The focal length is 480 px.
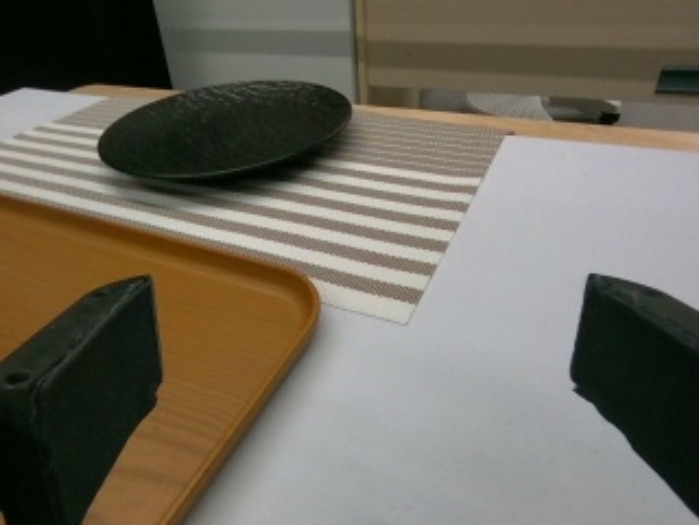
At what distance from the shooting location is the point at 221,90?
1.510 ft

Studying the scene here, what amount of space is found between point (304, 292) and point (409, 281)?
0.06 m

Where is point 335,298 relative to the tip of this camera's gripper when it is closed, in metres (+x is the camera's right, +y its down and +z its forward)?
(-0.010, 0.012, 0.124)

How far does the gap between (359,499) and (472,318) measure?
0.10m

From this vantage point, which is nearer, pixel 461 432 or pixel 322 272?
pixel 461 432

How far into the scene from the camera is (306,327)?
20.2 cm

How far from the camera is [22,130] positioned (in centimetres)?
47.6

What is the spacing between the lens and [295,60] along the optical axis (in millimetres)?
1524

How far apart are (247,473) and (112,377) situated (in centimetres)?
10.6

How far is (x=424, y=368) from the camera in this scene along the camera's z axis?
0.652 feet

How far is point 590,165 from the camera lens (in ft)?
1.10

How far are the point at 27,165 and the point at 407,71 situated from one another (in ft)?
4.07

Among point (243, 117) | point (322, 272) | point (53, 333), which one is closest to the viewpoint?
point (53, 333)

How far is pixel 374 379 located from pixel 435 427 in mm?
32

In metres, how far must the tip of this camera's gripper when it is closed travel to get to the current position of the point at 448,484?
0.09

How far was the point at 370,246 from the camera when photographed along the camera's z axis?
272 mm

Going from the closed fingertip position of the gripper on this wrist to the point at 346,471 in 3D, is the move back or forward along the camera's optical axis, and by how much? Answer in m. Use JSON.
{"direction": "forward", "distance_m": 0.051}

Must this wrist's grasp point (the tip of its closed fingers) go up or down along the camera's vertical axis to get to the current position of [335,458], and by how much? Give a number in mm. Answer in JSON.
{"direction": "down", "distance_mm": 63}

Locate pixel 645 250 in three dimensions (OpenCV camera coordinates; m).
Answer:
(0.154, -0.006, 0.255)

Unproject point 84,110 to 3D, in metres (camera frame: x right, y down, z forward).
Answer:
(-0.299, -0.171, 0.518)

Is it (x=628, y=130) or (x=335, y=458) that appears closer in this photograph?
(x=335, y=458)

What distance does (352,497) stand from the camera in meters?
0.16

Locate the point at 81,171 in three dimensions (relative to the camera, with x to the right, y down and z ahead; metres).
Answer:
(-0.221, -0.075, 0.379)

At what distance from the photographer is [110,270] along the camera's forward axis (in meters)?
0.26

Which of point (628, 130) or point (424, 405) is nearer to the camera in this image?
point (424, 405)

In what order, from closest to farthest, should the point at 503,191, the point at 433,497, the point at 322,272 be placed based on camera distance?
the point at 433,497 < the point at 322,272 < the point at 503,191

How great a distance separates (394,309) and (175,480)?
119 millimetres
